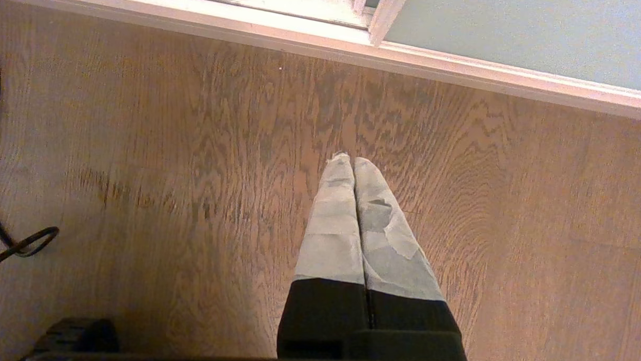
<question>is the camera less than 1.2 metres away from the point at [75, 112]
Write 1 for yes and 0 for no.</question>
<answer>1</answer>
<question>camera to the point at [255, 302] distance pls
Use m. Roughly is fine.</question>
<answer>Depth: 0.59 metres.</answer>
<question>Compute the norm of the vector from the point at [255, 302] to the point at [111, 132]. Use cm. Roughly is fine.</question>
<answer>Around 38 centimetres, point to point.</answer>
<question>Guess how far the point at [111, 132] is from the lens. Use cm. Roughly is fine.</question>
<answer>Its depth is about 56 centimetres.</answer>
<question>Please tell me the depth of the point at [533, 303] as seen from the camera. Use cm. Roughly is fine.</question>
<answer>The point at [533, 303] sits about 61 centimetres away.</answer>
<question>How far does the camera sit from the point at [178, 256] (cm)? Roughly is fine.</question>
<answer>I'd say 58 centimetres.</answer>
